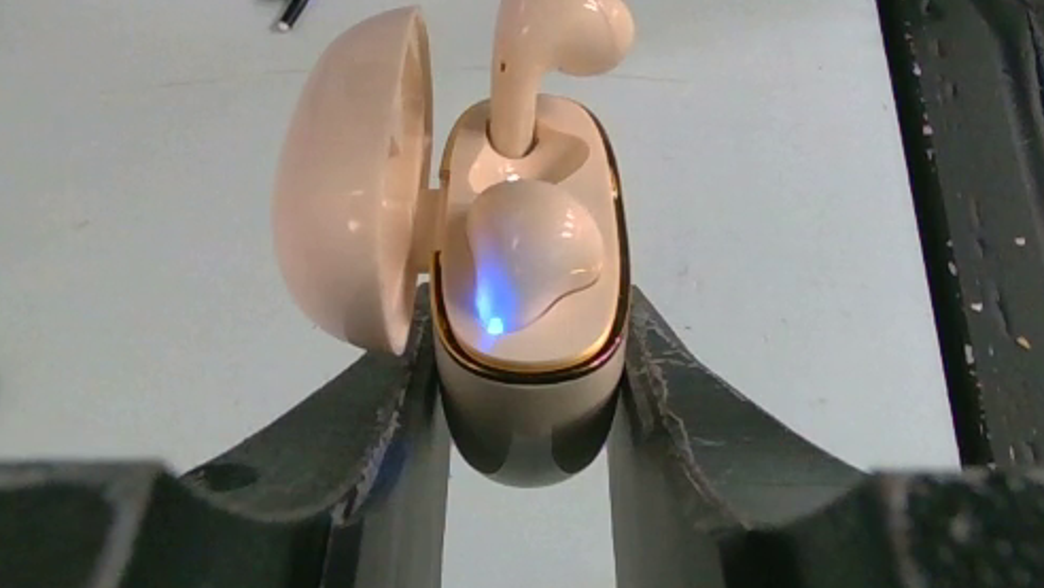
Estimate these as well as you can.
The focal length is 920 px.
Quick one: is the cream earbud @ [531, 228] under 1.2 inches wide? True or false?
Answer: true
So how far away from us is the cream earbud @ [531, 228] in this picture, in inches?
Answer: 3.9 inches
